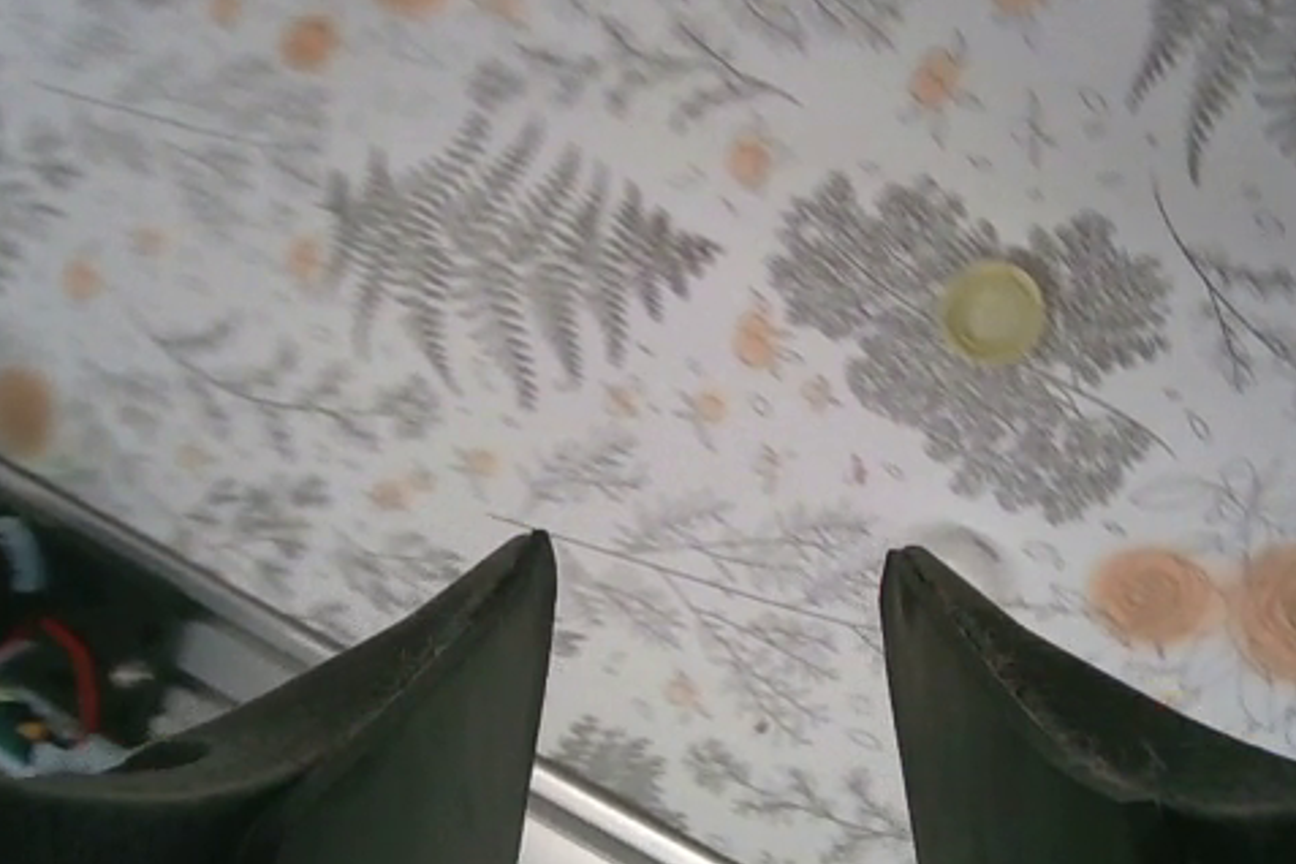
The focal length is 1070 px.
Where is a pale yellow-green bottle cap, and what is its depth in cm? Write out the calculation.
Location: (995, 308)
Endpoints: (941, 312), (1044, 312)
Apparent span = 1044 - 941 = 103 px
Actual span ~ 3.0 cm
Distance = focal length * actual span / apparent span = 1070 * 3.0 / 103 = 31.2 cm
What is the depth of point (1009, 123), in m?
0.317
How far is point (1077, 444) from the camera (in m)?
0.314
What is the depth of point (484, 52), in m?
0.376
